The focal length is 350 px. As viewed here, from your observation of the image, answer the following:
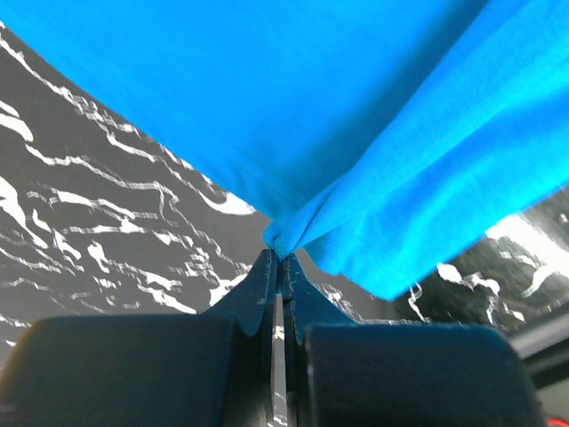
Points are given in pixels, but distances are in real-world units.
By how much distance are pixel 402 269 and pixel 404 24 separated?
0.113 m

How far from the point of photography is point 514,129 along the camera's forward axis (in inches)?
5.24

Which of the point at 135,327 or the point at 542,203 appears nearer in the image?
the point at 135,327

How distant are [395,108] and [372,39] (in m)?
0.027

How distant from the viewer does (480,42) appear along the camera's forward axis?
0.114m

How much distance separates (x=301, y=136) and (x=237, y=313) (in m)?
0.085

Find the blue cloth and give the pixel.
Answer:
[281, 241]

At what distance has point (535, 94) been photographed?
124mm

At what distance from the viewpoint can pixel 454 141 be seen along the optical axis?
13.4 centimetres

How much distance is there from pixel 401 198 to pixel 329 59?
6.8 cm

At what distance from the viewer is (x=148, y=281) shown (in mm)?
214

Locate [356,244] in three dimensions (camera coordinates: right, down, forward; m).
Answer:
(0.035, 0.014, 0.173)

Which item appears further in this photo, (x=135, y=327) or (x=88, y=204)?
(x=88, y=204)

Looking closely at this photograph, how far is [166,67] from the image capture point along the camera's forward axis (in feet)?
0.434

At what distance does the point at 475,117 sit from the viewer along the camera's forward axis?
0.419ft

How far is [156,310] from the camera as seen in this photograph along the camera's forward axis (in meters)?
0.231

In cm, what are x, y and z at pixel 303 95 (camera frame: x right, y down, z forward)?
(0.7, -4.7, 13.3)

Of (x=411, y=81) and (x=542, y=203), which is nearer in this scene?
(x=411, y=81)
